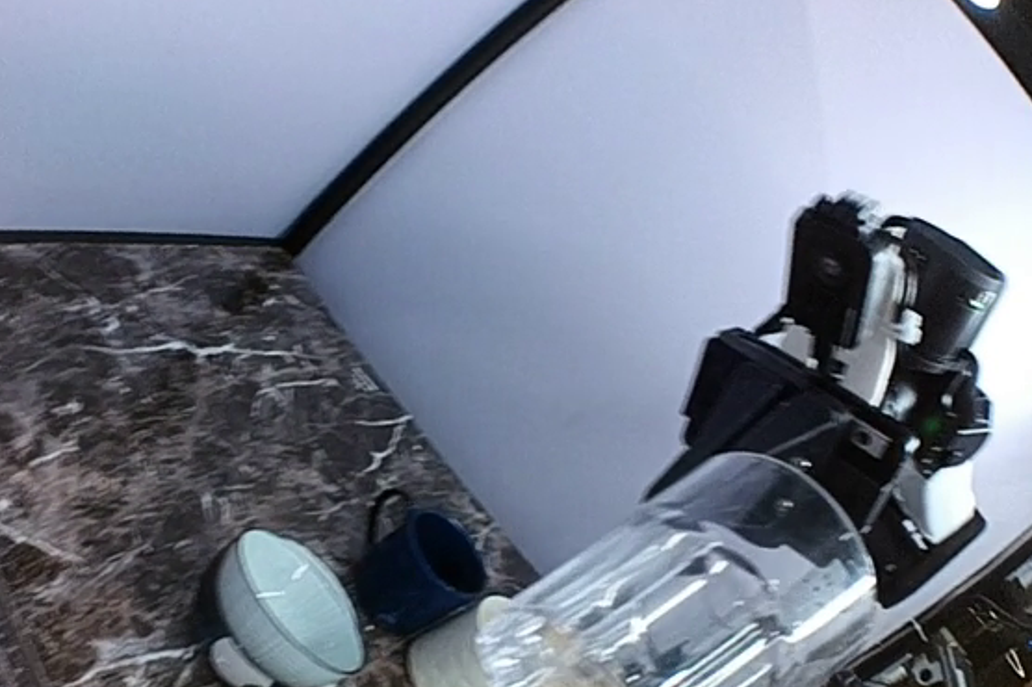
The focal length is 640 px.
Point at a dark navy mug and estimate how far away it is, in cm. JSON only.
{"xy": [420, 574], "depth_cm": 48.4}
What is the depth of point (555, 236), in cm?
81.3
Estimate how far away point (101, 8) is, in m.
0.332
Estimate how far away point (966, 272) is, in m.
0.241
